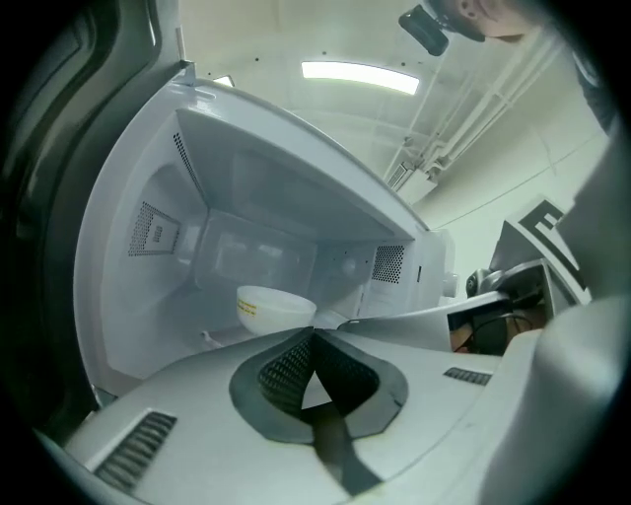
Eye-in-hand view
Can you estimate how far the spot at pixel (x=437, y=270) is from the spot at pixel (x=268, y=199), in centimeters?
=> 25.5cm
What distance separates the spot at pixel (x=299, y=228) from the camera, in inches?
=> 11.7in
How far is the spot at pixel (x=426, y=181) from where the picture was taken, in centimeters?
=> 206.7cm
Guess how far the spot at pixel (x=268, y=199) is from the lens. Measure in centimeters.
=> 18.4cm
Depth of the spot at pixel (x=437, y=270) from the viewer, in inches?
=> 7.1in
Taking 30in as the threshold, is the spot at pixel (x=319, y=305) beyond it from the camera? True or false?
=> false
